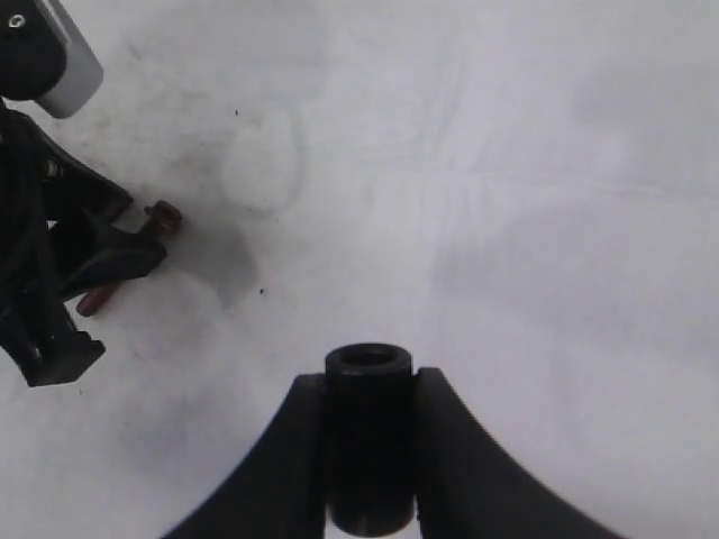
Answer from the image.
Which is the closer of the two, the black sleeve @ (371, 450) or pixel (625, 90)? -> the black sleeve @ (371, 450)
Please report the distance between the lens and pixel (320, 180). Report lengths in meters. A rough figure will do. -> 0.29 m
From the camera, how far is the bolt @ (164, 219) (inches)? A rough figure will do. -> 11 in
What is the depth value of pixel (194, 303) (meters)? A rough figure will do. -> 0.29 m
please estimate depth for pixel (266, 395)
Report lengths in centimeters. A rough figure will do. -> 27 cm
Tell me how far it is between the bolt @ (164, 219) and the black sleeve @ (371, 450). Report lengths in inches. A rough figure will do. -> 9 in
